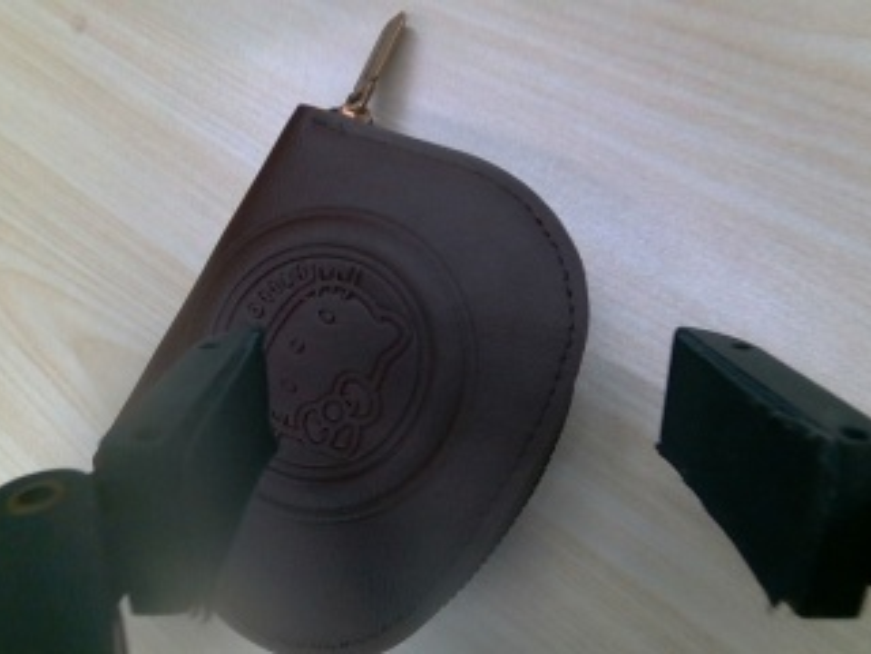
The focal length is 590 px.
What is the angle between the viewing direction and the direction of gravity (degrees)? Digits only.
13
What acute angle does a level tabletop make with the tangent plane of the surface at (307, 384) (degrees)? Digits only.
2
